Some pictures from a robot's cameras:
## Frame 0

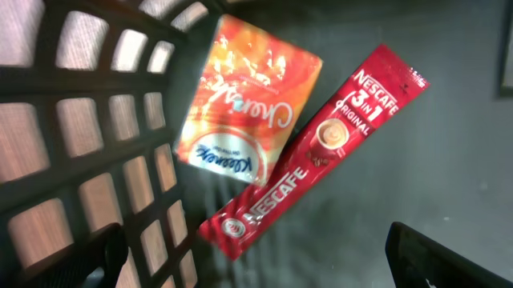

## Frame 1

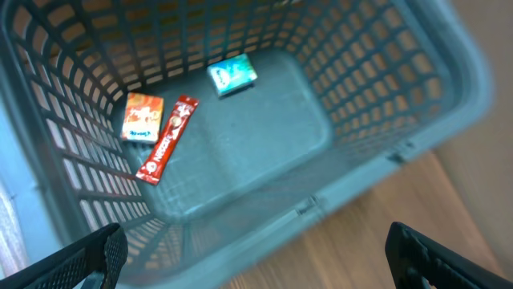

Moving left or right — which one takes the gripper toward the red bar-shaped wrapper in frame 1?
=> Left.
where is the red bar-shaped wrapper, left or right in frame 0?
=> Right.
